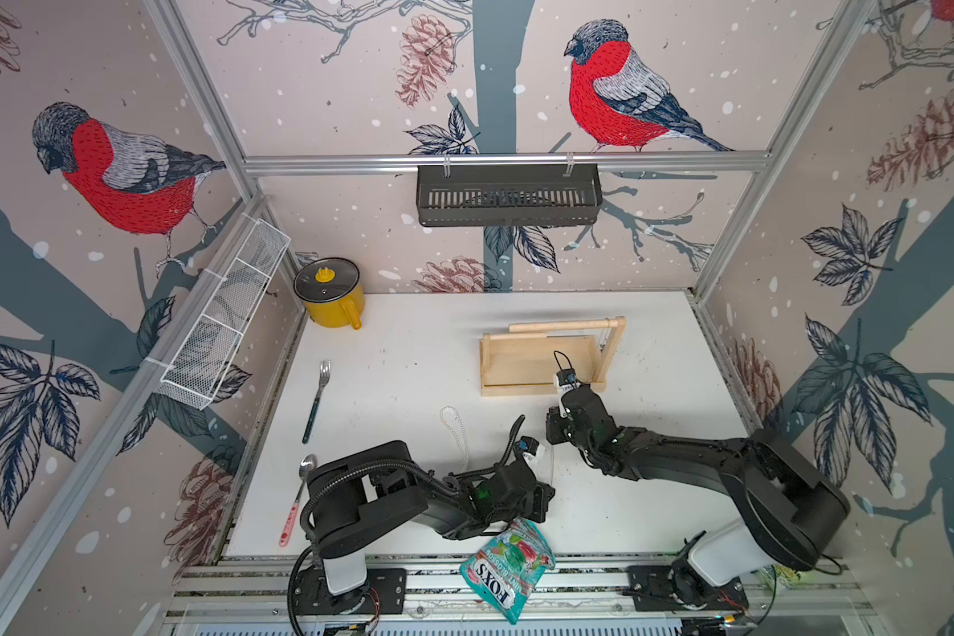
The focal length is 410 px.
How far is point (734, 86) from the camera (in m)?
0.839
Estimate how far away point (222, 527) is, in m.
0.873
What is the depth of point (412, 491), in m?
0.483
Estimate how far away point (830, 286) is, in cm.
76.4
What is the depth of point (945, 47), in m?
0.571
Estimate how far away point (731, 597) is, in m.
0.732
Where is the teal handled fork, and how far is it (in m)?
(325, 366), 1.055 m
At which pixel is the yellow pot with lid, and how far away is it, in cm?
(331, 291), 107.7 cm
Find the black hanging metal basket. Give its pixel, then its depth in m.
(472, 196), 1.077 m
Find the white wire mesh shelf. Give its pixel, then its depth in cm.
(197, 370), 80.1 cm
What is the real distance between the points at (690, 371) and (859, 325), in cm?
38.5
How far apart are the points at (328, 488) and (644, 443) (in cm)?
45.5
